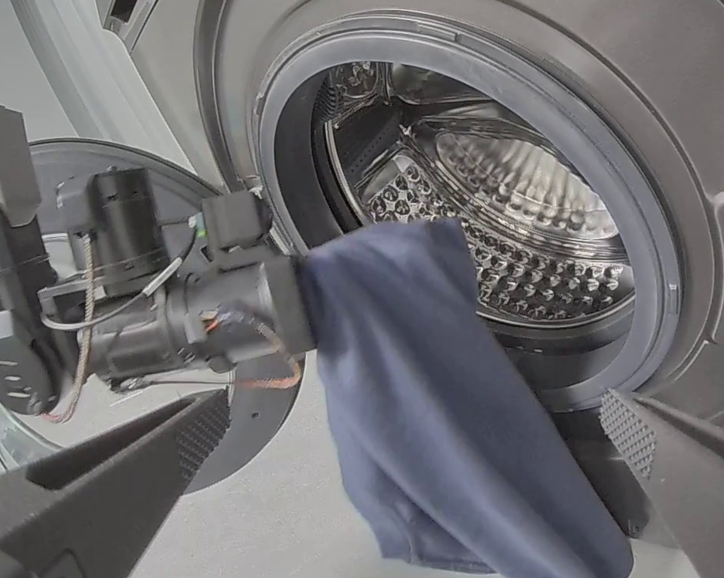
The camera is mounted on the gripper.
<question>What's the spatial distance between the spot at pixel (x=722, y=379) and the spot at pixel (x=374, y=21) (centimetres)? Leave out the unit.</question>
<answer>26.3</answer>
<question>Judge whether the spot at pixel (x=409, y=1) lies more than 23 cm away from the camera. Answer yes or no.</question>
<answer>No</answer>
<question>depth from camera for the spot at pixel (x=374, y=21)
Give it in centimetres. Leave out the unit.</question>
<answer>15.6</answer>
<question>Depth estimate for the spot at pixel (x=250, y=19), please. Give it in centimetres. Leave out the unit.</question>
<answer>21.3</answer>
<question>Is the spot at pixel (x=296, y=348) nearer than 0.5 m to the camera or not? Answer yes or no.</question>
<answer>Yes</answer>
